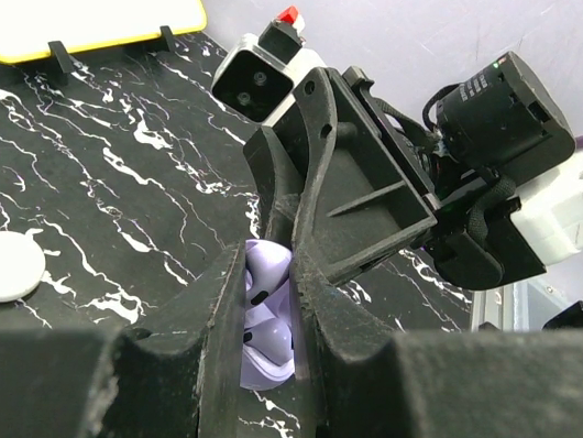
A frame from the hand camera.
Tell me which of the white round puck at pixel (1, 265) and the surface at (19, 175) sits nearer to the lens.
the white round puck at pixel (1, 265)
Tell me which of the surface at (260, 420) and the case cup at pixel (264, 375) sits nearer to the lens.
the case cup at pixel (264, 375)
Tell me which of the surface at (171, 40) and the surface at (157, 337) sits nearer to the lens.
the surface at (157, 337)
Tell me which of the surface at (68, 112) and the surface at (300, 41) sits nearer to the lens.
the surface at (300, 41)
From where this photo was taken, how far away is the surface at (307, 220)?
0.169 meters
